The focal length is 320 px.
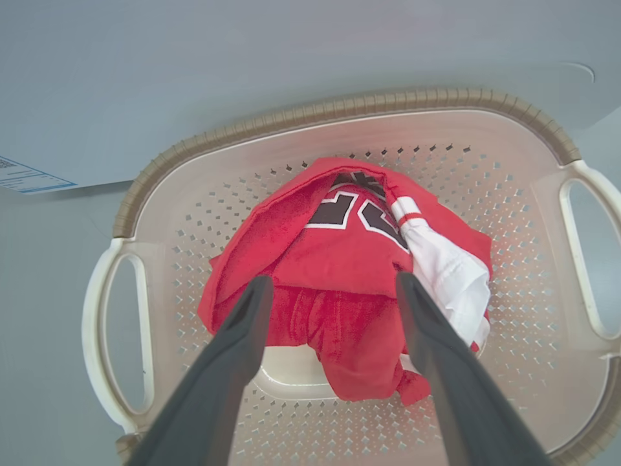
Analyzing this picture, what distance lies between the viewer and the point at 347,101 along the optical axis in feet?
0.654

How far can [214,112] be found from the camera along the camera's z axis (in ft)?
0.671

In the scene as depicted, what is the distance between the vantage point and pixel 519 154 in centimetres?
19.4

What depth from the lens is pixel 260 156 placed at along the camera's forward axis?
0.224 metres

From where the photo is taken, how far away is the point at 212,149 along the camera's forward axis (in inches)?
8.33

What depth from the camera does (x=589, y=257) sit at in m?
0.328

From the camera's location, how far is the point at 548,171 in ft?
0.604
